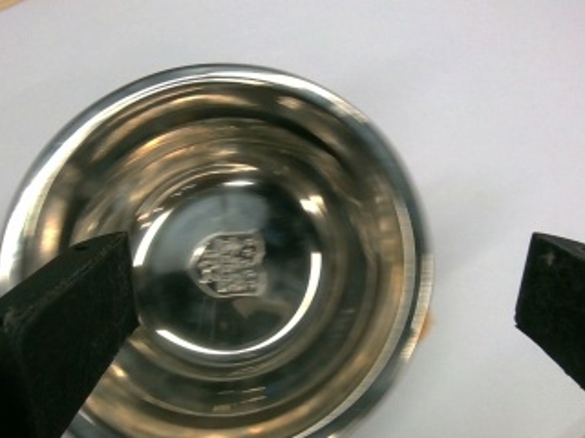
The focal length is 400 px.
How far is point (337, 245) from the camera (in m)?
0.171
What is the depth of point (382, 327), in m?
0.131
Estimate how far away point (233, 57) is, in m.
0.207
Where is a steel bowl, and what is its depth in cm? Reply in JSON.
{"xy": [222, 159], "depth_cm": 17.4}
